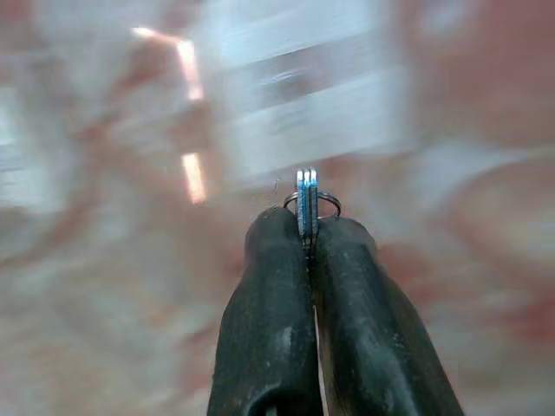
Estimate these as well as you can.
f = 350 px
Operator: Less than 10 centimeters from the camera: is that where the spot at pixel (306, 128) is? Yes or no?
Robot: No.
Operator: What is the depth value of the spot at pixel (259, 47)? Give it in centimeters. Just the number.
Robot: 22.0
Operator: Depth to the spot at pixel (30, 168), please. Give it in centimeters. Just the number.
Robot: 35.2
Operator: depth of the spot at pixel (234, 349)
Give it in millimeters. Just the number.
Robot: 57
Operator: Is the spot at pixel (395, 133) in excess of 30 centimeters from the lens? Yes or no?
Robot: No.
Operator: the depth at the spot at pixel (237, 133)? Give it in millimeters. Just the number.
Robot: 245
